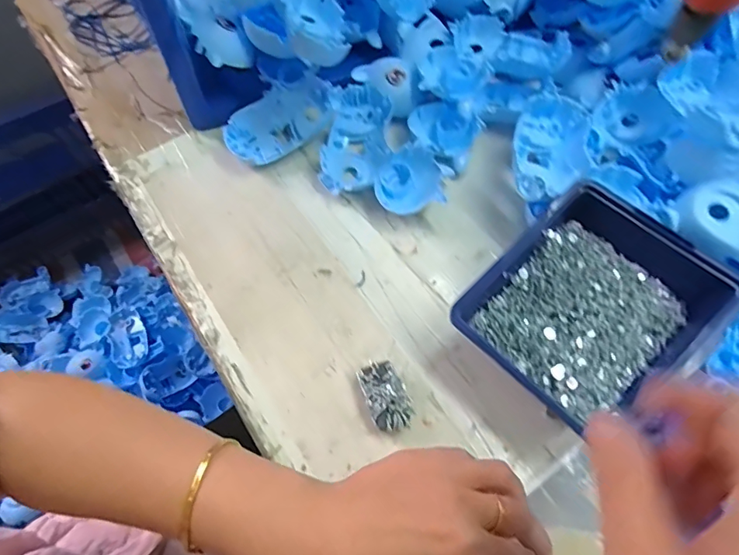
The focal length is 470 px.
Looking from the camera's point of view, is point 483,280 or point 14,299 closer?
point 483,280

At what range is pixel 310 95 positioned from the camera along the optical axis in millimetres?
508

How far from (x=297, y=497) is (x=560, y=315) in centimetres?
25.7

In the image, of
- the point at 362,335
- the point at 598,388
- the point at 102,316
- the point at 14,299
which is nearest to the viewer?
the point at 598,388

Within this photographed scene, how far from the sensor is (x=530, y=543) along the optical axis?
0.26 meters

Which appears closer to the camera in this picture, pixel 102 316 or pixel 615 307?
pixel 615 307

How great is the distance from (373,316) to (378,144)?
0.627 ft

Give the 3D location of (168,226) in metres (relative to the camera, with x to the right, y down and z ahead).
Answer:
(-0.201, -0.051, 0.457)

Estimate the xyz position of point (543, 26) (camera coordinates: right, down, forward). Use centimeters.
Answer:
(19.6, -28.4, 55.0)

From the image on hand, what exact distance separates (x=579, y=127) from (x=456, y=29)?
0.577ft

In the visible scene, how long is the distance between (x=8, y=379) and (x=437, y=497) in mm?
263

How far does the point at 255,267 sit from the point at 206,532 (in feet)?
0.80

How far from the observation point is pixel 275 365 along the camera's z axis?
395 mm

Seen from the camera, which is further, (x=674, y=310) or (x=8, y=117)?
(x=8, y=117)

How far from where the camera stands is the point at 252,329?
41.0cm

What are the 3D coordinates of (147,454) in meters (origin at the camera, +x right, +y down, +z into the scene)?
(-0.123, 0.098, 0.253)

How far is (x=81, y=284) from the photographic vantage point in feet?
3.79

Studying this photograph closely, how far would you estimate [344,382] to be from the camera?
1.275 feet

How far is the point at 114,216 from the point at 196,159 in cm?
85.7

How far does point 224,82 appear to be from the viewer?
19.27 inches

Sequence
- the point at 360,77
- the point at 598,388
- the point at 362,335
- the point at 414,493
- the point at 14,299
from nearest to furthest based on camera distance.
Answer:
the point at 414,493 < the point at 598,388 < the point at 362,335 < the point at 360,77 < the point at 14,299

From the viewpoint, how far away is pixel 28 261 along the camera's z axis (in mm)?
1168

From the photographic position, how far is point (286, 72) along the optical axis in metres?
0.51
